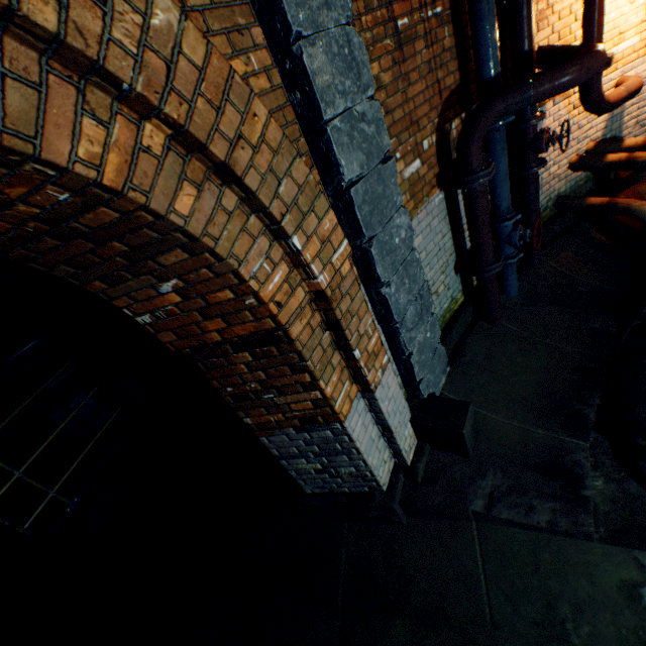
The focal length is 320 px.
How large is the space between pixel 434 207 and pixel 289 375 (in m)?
2.37

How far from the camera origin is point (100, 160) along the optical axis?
3.55ft

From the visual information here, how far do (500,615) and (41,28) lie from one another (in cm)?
397

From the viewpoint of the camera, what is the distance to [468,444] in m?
2.96

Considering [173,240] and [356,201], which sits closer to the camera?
[173,240]

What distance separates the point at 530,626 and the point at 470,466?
109 centimetres

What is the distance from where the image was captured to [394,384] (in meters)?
2.81

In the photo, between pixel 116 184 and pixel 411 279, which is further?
pixel 411 279

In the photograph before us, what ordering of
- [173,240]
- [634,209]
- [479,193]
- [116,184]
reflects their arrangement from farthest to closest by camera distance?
[634,209], [479,193], [173,240], [116,184]

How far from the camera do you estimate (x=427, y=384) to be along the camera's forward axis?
10.6 feet

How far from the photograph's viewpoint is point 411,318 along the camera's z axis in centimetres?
285

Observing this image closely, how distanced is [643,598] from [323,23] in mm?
4178

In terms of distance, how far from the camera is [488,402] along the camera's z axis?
344cm

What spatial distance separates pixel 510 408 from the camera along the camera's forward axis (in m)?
3.37

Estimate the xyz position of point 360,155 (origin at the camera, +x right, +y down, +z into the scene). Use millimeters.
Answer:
(247, -1092, 2111)

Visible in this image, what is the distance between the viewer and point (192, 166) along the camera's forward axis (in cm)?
137

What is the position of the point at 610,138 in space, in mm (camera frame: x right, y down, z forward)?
(4088, -2622, 4598)

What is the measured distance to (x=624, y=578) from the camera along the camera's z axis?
231 centimetres

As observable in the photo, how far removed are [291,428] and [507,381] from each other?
8.23 feet

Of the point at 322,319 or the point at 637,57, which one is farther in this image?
the point at 637,57

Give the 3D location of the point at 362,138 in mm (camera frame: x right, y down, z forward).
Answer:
(261, -1207, 2117)

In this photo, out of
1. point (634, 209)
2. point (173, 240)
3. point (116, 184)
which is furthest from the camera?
point (634, 209)

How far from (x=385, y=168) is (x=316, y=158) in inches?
23.5
